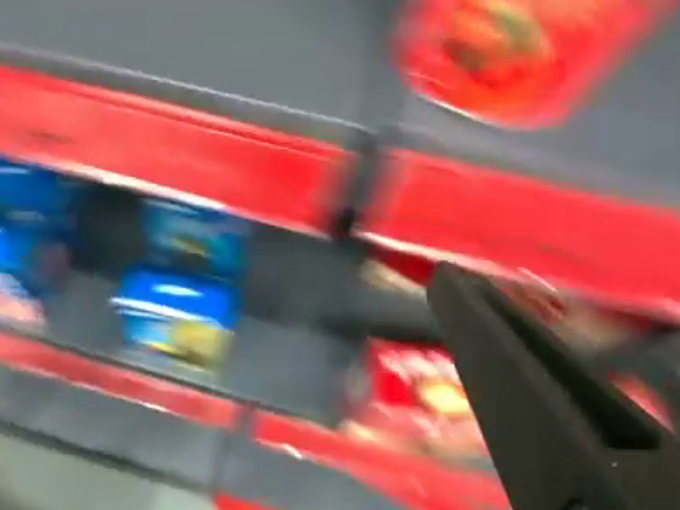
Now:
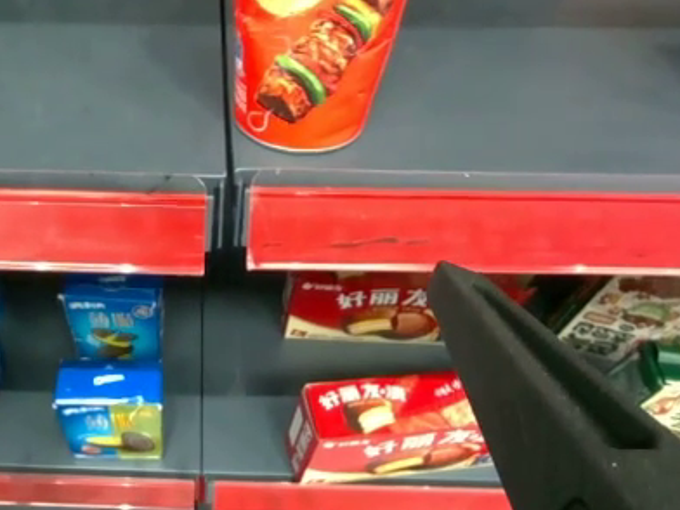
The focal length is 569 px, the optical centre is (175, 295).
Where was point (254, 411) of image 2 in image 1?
[315, 349]
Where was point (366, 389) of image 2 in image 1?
[435, 360]
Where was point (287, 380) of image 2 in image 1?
[357, 325]
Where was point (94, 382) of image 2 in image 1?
[160, 289]
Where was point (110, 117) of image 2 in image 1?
[245, 22]
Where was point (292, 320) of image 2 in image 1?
[379, 266]
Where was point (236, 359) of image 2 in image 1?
[309, 293]
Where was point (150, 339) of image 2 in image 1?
[229, 254]
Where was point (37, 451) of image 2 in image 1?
[92, 336]
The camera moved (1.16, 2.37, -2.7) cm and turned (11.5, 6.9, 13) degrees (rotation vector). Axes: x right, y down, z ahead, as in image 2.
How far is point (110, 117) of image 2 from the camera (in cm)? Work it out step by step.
Match in image 1: (245, 22)
Lens distortion: small
Corrected for the turn = (245, 22) rotated by (-11.5, -6.9, -13) degrees = (128, 151)
Disparity in y = 151 − 117 = 34 px
Pixels from centre = 151 − 295 = -144 px
Depth = (focal length × move down − pixels from centre × move ahead) / disparity = (569 × 2.37 − (-144) × (-2.7)) / 34 = (1348.53 − 388.8) / 34 = 959.73 / 34 = 28.2 cm
